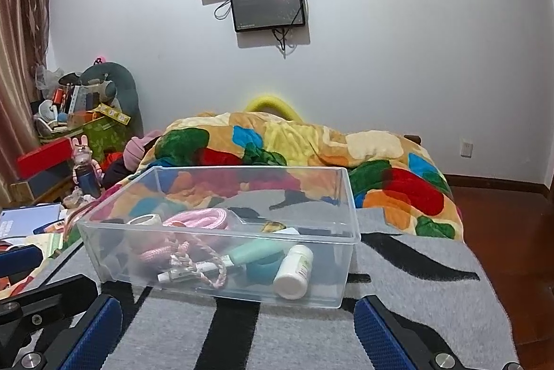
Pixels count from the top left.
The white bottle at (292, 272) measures 1.0in across.
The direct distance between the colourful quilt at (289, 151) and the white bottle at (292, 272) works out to 26.8in.
